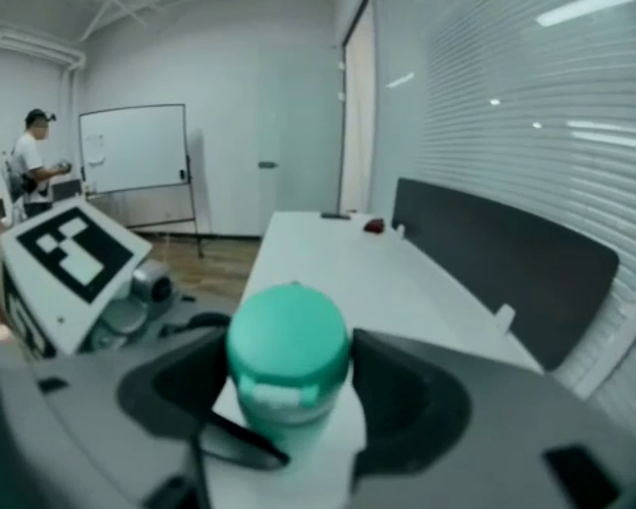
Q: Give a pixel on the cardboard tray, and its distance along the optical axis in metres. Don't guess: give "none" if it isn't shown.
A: none
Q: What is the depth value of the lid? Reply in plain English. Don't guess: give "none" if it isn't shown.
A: I'd say 0.08 m.
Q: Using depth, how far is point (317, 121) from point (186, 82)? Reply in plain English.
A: I'd say 1.75 m.
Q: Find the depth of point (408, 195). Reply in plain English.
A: I'd estimate 0.80 m.
